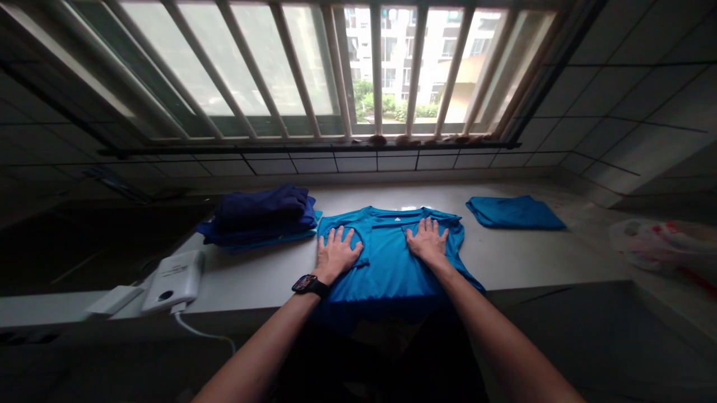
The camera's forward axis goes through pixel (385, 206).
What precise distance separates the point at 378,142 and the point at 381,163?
0.324 ft

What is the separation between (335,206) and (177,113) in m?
0.548

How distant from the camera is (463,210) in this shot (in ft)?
1.950

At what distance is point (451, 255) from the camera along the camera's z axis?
417 mm

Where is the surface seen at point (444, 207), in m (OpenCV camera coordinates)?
(0.204, 0.004, 0.607)

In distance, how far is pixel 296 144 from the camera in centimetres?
58.0

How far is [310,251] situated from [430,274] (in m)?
0.295

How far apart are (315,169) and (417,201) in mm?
407

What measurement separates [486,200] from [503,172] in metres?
0.249

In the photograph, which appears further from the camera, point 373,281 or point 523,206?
point 523,206

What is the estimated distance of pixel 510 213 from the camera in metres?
0.530

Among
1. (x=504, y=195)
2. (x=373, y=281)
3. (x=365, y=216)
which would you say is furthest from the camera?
(x=504, y=195)

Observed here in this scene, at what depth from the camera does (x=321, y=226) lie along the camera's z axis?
0.495 meters

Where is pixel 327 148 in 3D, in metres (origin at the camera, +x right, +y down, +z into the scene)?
(-0.194, -0.257, 0.590)

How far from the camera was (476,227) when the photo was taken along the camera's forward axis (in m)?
0.504

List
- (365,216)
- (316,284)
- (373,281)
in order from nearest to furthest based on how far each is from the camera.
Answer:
(316,284)
(373,281)
(365,216)

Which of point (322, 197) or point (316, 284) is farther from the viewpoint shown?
point (322, 197)

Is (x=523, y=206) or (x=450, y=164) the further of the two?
(x=450, y=164)

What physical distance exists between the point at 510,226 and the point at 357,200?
49.1cm

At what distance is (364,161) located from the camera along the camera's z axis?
0.637 meters

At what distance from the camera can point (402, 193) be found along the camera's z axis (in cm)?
66.2

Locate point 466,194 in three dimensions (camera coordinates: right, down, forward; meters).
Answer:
(0.299, -0.058, 0.648)

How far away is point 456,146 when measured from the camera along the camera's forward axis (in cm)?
62.1
